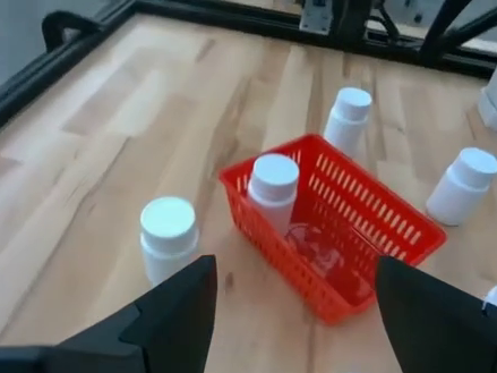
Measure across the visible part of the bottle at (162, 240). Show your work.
True span ≈ 3.9 cm
Edge pixels: (140, 245), (198, 233)
Apparent span = √((198 - 140)² + (245 - 233)²) = 59 px
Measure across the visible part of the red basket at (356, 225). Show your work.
True span ≈ 11.4 cm
Edge pixels: (270, 263), (368, 174)
Apparent span = √((368 - 270)² + (263 - 174)²) = 132 px
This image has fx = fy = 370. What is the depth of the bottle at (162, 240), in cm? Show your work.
Depth = focal length · true span / apparent span = 370 · 3.9 / 59 = 24.5 cm
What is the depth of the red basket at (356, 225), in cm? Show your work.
Depth = focal length · true span / apparent span = 370 · 11.4 / 132 = 32.0 cm
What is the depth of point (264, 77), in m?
0.52
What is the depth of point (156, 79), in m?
0.49
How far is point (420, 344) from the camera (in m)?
0.08
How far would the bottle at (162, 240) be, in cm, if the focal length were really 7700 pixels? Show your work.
Depth = focal length · true span / apparent span = 7700 · 3.9 / 59 = 509.0 cm
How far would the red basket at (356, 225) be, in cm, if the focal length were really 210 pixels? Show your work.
Depth = focal length · true span / apparent span = 210 · 11.4 / 132 = 18.1 cm
